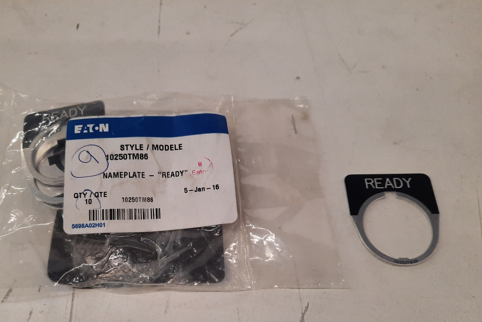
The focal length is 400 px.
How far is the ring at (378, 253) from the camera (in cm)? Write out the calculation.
Edges: (351, 216), (439, 216)
Actual size ≈ 3.9 cm
Size in pixels = 439 - 351 = 88 px
Depth = focal length * actual size / size in pixels = 400 * 3.9 / 88 = 17.7 cm
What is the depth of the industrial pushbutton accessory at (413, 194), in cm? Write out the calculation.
Edges: (350, 216), (439, 216)
Actual size ≈ 3.9 cm
Size in pixels = 439 - 350 = 89 px
Depth = focal length * actual size / size in pixels = 400 * 3.9 / 89 = 17.5 cm
